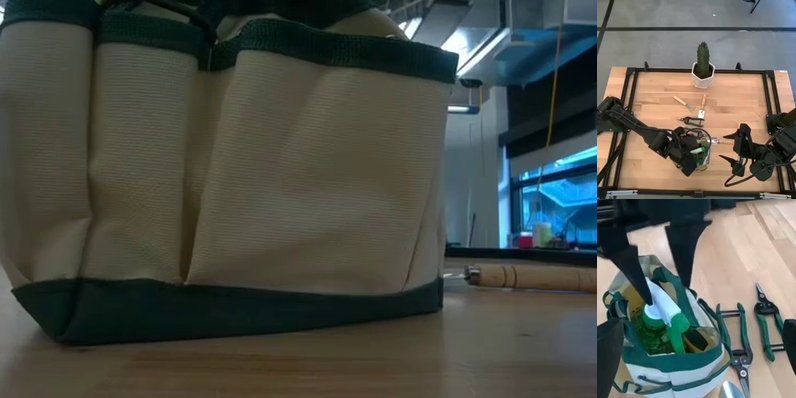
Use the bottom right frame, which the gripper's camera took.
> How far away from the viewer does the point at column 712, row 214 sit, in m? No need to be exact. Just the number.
0.65
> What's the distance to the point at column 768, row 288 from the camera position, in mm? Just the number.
519
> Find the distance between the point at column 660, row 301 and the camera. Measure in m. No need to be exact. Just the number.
0.27
